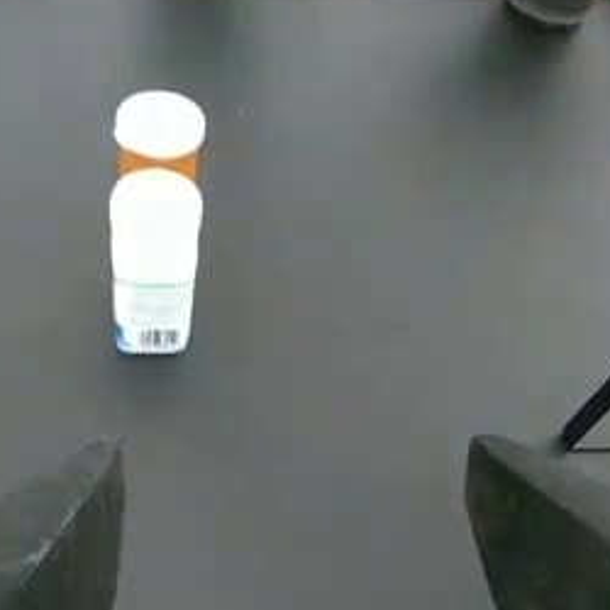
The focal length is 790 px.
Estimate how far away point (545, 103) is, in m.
0.559
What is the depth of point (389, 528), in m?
0.354
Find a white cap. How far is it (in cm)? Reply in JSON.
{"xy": [162, 123], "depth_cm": 40.2}
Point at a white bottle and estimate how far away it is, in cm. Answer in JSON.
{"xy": [157, 201], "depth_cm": 34.1}
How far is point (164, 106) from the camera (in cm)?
41.0
